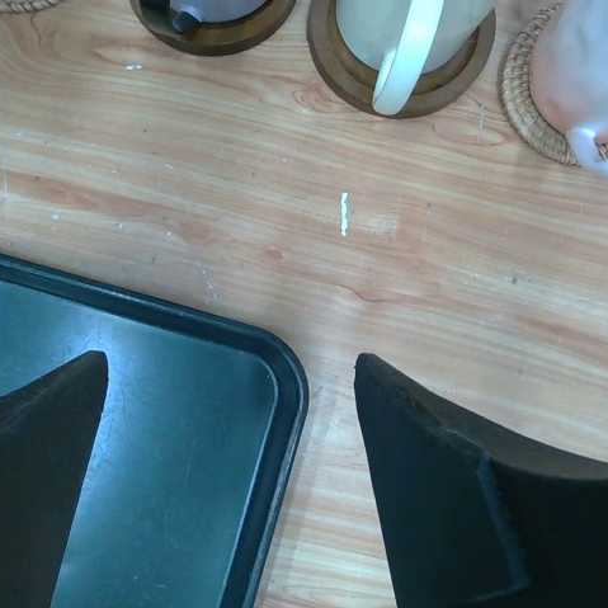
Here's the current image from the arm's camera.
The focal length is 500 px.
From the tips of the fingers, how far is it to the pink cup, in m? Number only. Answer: 0.230
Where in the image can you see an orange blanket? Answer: not in frame
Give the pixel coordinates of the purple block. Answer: purple block not found
